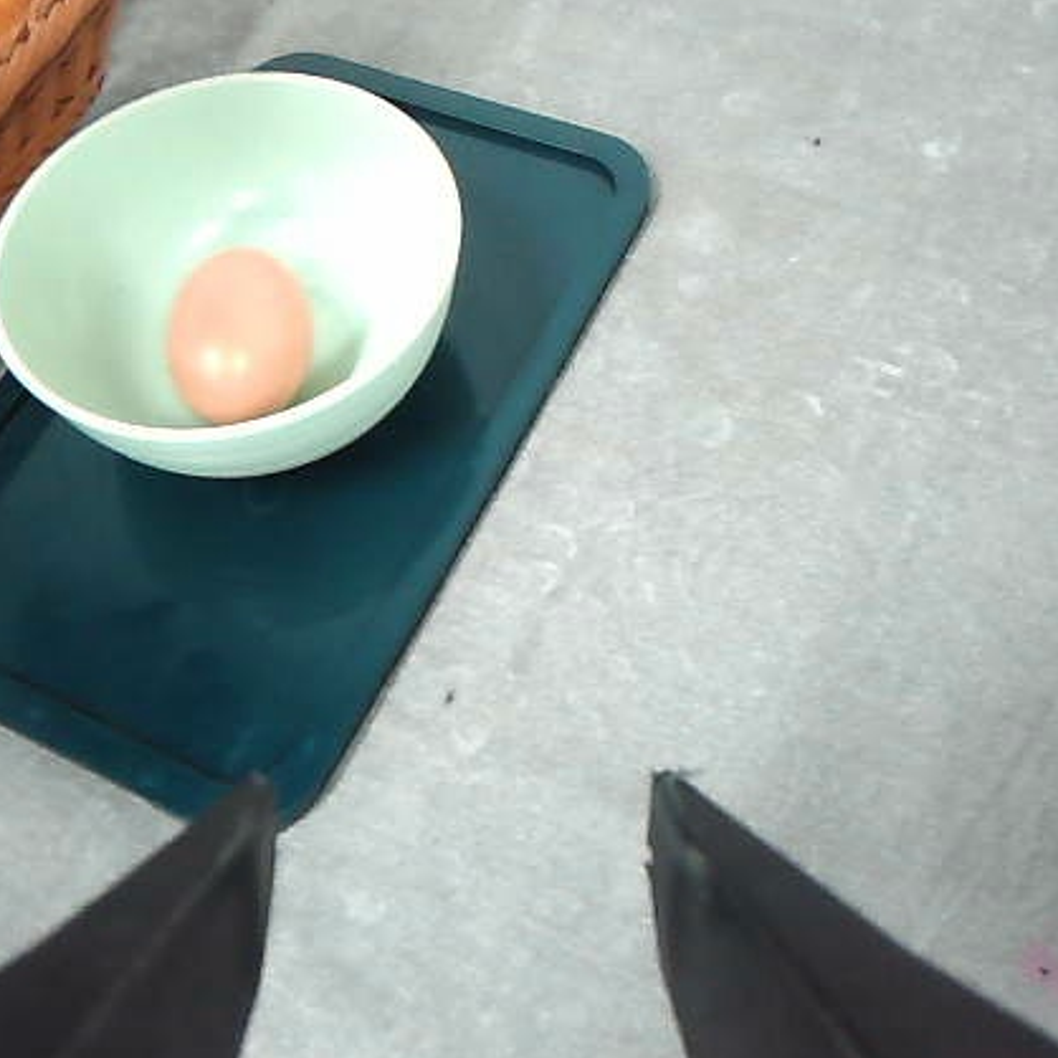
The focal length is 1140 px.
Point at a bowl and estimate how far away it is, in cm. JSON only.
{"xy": [302, 168], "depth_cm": 36.1}
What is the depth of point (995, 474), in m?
0.334
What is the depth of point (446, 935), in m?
0.287
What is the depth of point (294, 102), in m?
0.350
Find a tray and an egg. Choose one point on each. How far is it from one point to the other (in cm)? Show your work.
Tray: pixel (39, 585), depth ~ 34.1 cm
Egg: pixel (241, 312), depth ~ 33.1 cm
Difference in the image plane ~ 10.1 cm
Depth difference = 34.1 - 33.1 = 1.0 cm
Distance = sqrt(difference in the image plane**2 + depth difference**2) = sqrt(10.1**2 + 1.0**2) = 10.1 cm
